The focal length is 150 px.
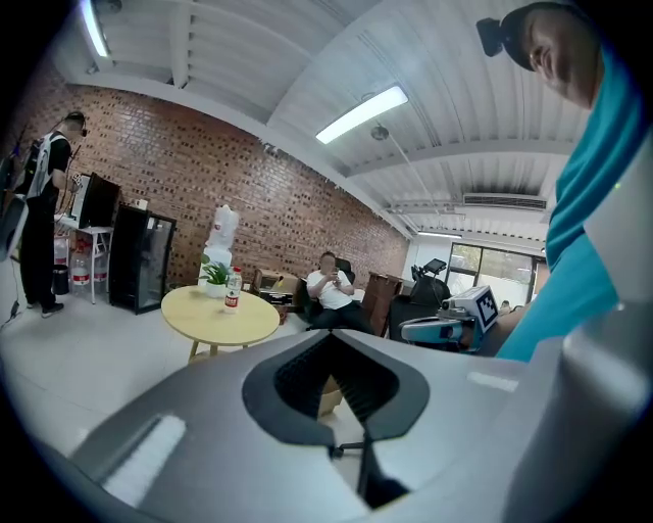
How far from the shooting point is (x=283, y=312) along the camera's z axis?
2.592 meters

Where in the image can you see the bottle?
[232,289]

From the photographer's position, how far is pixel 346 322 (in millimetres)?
2281

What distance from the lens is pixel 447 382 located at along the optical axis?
0.042 metres

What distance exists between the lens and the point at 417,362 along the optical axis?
59 mm

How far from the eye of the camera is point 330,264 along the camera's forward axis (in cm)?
254.4

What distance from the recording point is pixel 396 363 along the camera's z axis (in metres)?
0.063

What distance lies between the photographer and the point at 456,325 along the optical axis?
0.608 feet

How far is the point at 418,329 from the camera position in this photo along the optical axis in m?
0.196
